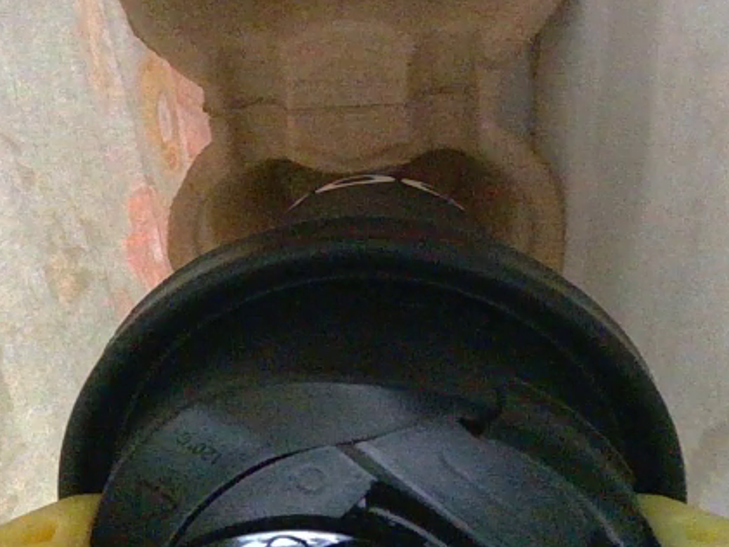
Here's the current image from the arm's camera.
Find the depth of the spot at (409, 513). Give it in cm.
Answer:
The range from the camera to the spot at (409, 513) is 7.2 centimeters.
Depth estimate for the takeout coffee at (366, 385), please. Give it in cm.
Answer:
The camera sees the takeout coffee at (366, 385) at a depth of 6.8 centimeters.
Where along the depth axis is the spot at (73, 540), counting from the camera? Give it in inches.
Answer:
The depth of the spot at (73, 540) is 3.1 inches.
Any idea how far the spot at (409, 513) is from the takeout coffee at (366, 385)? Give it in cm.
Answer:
Straight-line distance, the spot at (409, 513) to the takeout coffee at (366, 385): 1.5 centimeters.
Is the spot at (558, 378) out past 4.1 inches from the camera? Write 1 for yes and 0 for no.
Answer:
0
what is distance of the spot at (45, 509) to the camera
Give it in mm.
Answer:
The range from the camera to the spot at (45, 509) is 86 millimeters.
